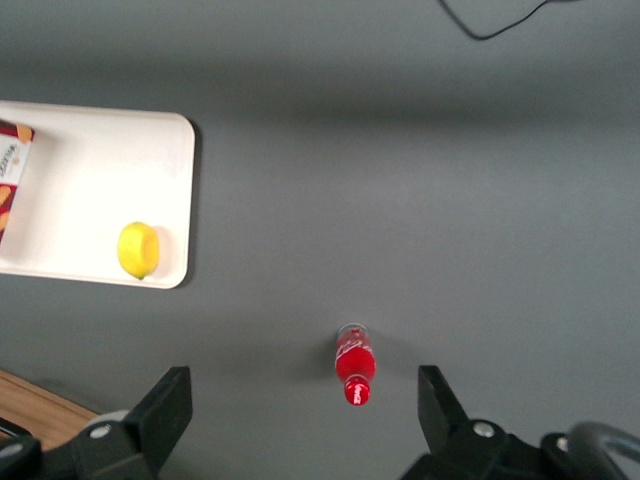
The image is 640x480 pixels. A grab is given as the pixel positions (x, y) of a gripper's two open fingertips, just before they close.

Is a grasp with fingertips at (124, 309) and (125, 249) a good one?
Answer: No

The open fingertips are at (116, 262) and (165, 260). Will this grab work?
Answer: Yes

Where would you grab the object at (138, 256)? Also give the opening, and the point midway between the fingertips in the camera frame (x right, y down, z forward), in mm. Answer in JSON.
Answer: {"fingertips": [[115, 254], [165, 248]], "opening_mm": 78, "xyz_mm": [-270, 16, 563]}

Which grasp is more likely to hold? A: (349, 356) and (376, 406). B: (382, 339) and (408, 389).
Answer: A

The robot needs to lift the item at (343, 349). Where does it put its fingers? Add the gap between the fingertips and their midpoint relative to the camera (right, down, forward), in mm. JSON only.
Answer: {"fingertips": [[331, 382], [382, 377]], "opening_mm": 58, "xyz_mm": [36, 155, 427]}

